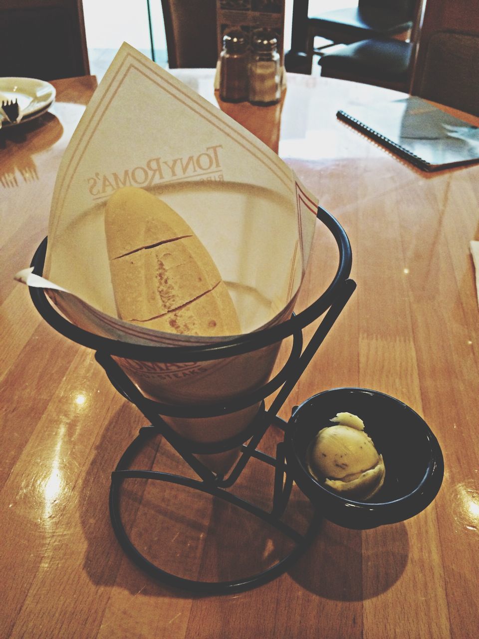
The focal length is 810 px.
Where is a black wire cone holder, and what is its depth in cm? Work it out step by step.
Location: (218, 409)
Edge pixels: (173, 584), (320, 207)
Size in pixels = √((320 − 173)² + (584 − 207)²) = 405 px
True size ≈ 21.1 cm
Depth = focal length × true size ÷ size in pixels = 810 × 21.1 ÷ 405 = 42.2 cm
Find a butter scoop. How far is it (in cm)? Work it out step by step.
Location: (347, 458)
Edge pixels: (328, 426), (369, 498)
Size in pixels = √((369 − 328)² + (498 − 426)²) = 83 px
True size ≈ 4.4 cm
Depth = focal length × true size ÷ size in pixels = 810 × 4.4 ÷ 83 = 42.9 cm
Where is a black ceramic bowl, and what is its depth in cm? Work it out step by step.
Location: (388, 440)
Edge pixels: (292, 415), (437, 492)
Size in pixels = √((437 − 292)² + (492 − 415)²) = 164 px
True size ≈ 8.7 cm
Depth = focal length × true size ÷ size in pixels = 810 × 8.7 ÷ 164 = 43.0 cm
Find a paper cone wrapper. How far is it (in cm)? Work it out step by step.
Location: (212, 206)
Edge pixels: (123, 47), (241, 430)
Size in pixels = √((241 − 123)² + (430 − 47)²) = 401 px
True size ≈ 22.0 cm
Depth = focal length × true size ÷ size in pixels = 810 × 22.0 ÷ 401 = 44.4 cm
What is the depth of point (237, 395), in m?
0.409
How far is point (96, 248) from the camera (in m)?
0.454
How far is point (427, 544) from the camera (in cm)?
45.3
